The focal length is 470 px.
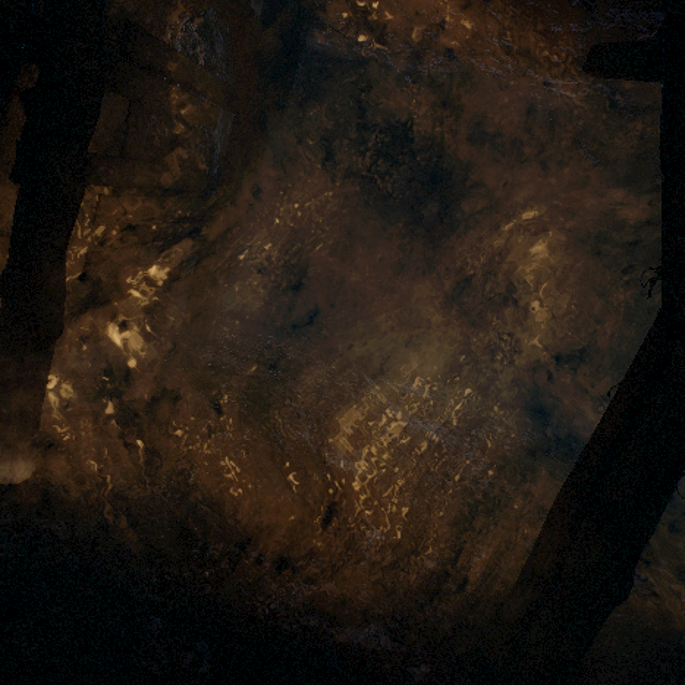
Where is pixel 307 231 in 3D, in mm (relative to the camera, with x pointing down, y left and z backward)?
(-1913, 601, -7935)

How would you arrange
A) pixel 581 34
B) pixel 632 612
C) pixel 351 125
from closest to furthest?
pixel 581 34 → pixel 632 612 → pixel 351 125

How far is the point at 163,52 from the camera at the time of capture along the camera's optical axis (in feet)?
12.2

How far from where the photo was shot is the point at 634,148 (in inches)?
232

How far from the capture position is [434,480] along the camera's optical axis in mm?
5387

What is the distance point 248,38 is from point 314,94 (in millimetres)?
3146

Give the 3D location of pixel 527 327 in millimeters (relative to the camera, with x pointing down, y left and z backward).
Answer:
(-251, -3087, -7799)

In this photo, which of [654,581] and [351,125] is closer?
[654,581]

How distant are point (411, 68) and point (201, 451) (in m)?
5.75

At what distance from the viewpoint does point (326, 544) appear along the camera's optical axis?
13.3ft

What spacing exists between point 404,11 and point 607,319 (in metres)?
5.21

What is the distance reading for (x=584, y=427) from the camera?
8299 millimetres

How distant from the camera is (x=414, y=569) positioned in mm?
4039

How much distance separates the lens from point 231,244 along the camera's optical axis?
6.37 metres

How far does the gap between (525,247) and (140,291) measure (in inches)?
223

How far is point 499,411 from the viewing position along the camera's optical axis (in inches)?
321

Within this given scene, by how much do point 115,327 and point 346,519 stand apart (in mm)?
3198

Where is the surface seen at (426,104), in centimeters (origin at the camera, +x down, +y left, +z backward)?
(-345, -122, -659)

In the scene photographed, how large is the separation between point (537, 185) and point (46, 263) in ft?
21.3

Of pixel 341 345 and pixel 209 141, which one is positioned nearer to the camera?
pixel 209 141

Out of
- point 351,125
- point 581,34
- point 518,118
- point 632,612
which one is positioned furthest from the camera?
point 351,125

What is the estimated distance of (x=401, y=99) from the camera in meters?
6.94

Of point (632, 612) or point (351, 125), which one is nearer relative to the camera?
point (632, 612)
